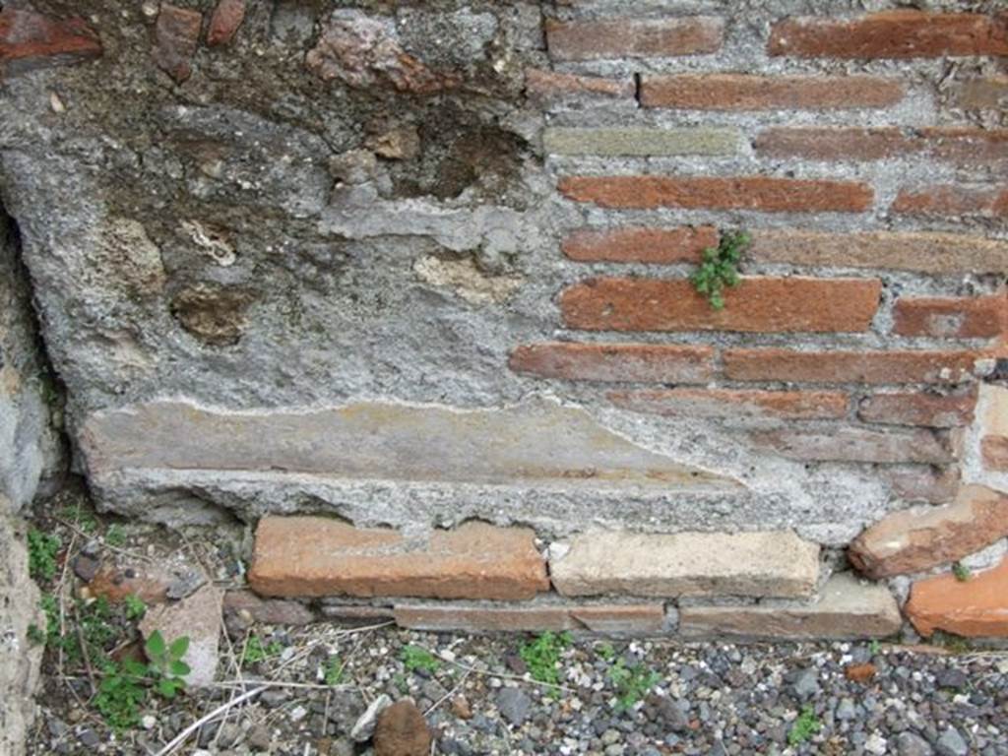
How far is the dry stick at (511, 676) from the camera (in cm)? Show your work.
Edges: (433, 657), (574, 692)
Physical span ≈ 26.9 cm
Apparent span = √((574 - 433)² + (692 - 657)²) = 145 px
Focal length ≈ 1430 px
Depth = focal length · physical span / apparent span = 1430 · 26.9 / 145 = 265.3 cm
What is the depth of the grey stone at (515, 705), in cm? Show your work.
Edges: (513, 687), (513, 724)
Physical span ≈ 6.8 cm
Apparent span = 724 - 687 = 37 px
Depth = focal length · physical span / apparent span = 1430 · 6.8 / 37 = 262.8 cm
